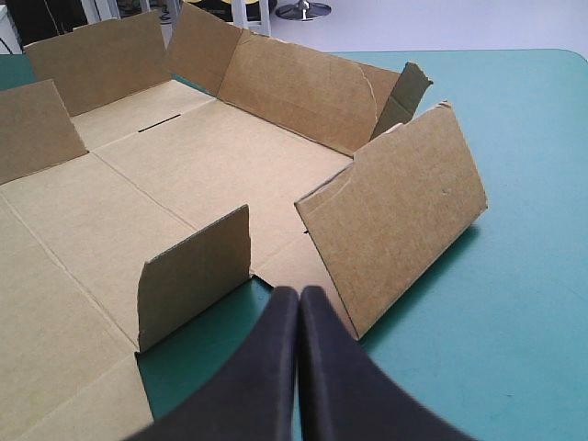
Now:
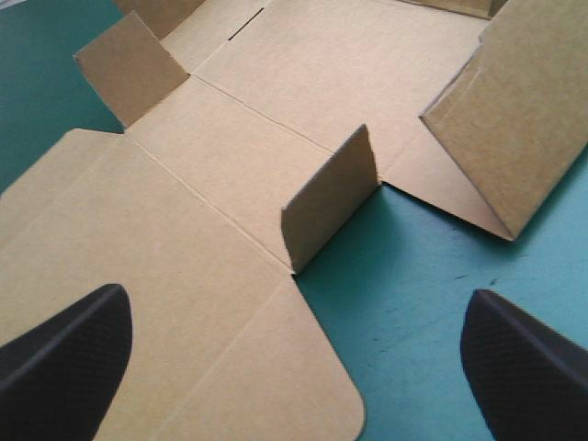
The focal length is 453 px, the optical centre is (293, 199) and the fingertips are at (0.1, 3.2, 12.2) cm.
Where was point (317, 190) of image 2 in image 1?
[187, 255]
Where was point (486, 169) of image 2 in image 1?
[343, 265]
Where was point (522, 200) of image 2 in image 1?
[370, 303]
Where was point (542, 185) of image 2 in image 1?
[388, 293]
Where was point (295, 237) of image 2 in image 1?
[151, 303]
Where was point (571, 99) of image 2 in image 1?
[419, 227]
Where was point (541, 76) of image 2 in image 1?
[397, 201]
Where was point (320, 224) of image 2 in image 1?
[181, 298]
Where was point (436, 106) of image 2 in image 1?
[310, 198]
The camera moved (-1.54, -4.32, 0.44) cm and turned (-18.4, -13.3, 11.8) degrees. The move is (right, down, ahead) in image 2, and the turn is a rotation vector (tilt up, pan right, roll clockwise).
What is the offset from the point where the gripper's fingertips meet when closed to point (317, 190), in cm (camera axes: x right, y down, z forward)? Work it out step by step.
Same point in image 1: (187, 255)
Lens distortion: small
With the camera's turn undone = (187, 255) rotated by (18.4, 13.3, -11.8) degrees = (292, 118)
Parallax in y = 118 − 190 = -72 px
Pixels from centre = 118 − 199 = -81 px
Depth = (focal length × move down − pixels from centre × move ahead) ÷ parallax = (453 × (-4.32) − (-81) × 0.44) ÷ (-72) = (-1956.96 − (-35.64)) ÷ (-72) = -1921.32 ÷ (-72) = 26.7 cm
Right of the camera = (x − centre x) × depth ÷ focal length = (317 − 293) × 26.7 ÷ 453 = 1.4 cm
Down from the camera = (y − centre y) × depth ÷ focal length = (190 − 199) × 26.7 ÷ 453 = -0.5 cm
From the fingertips = (right, down, depth) − fingertips = (1.4, -0.5, 26.7) − (0.1, 3.2, 12.2) = (1.3, -3.7, 14.5) cm
Is that point where the fingertips would close? no
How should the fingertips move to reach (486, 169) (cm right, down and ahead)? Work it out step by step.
Same point in image 1: (343, 265)
Lens distortion: small
With the camera's turn undone = (343, 265) rotated by (18.4, 13.3, -11.8) degrees = (453, 94)
Parallax in y = 94 − 169 = -75 px
Pixels from centre = 94 − 199 = -105 px
Depth = (focal length × move down − pixels from centre × move ahead) ÷ parallax = (453 × (-4.32) − (-105) × 0.44) ÷ (-75) = (-1956.96 − (-46.2)) ÷ (-75) = -1910.76 ÷ (-75) = 25.5 cm
Right of the camera = (x − centre x) × depth ÷ focal length = (486 − 293) × 25.5 ÷ 453 = 10.9 cm
Down from the camera = (y − centre y) × depth ÷ focal length = (169 − 199) × 25.5 ÷ 453 = -1.7 cm
From the fingertips = (right, down, depth) − fingertips = (10.9, -1.7, 25.5) − (0.1, 3.2, 12.2) = (10.8, -4.9, 13.3) cm
Is that point where the fingertips would close? no
